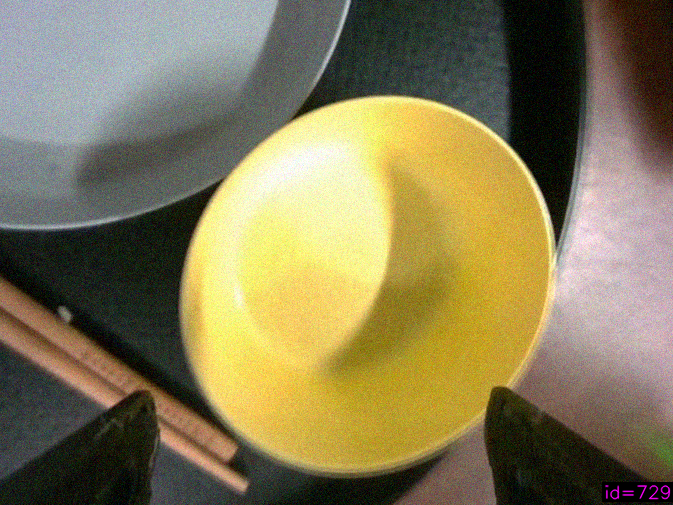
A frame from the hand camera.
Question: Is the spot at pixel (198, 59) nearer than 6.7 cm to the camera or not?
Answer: No.

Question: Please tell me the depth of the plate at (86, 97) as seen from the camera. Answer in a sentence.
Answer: That's 14.6 cm.

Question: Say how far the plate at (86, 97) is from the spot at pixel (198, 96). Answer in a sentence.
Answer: The distance is about 3.6 cm.

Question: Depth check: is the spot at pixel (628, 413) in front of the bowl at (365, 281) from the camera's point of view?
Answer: No.

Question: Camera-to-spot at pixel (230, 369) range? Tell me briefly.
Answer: Roughly 14.2 cm from the viewpoint.

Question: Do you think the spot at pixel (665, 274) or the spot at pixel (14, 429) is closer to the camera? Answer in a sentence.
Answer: The spot at pixel (14, 429) is the nearer one.

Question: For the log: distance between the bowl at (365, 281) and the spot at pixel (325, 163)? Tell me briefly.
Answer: Around 5.0 cm.

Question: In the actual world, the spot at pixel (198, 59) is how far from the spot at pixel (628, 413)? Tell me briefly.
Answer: About 27.9 cm, straight-line.

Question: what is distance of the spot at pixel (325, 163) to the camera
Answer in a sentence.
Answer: It's about 16.7 cm away.

